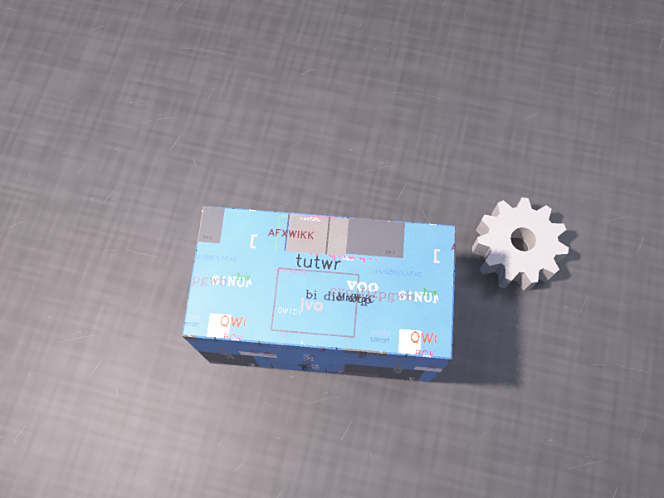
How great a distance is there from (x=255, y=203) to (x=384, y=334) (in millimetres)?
147

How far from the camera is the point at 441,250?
0.34 meters

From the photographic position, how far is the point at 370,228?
1.136ft

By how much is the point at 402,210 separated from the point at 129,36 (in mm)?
225

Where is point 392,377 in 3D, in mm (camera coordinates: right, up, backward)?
(34, -73, -394)

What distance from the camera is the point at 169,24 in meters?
0.48

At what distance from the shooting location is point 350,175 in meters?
0.44

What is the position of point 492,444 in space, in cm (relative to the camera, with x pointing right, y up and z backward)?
(9.0, -11.0, -38.8)

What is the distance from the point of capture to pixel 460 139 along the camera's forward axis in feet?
1.48

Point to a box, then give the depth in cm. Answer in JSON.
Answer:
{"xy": [323, 294], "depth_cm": 33.5}

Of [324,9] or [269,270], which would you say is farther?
[324,9]

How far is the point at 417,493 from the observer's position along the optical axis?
1.246 ft

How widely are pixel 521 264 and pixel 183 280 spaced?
202mm

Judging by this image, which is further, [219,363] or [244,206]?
[244,206]

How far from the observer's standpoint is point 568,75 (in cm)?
46.5

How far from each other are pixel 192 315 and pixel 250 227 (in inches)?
2.07

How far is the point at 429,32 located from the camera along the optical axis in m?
0.48
